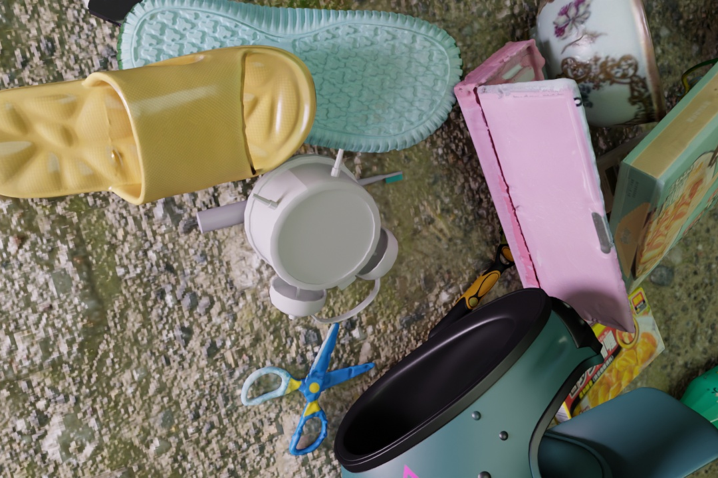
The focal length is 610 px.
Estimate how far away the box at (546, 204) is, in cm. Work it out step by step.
Endpoints: (510, 41), (611, 327)
Physical span ≈ 25.2 cm
Apparent span = √((611 - 510)² + (327 - 41)²) = 303 px
Depth = focal length · physical span / apparent span = 610 · 25.2 / 303 = 50.7 cm
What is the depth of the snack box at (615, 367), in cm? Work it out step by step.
Endpoints: (654, 319), (552, 422)
Physical span ≈ 14.4 cm
Apparent span = √((654 - 552)² + (422 - 319)²) = 145 px
Depth = focal length · physical span / apparent span = 610 · 14.4 / 145 = 60.6 cm
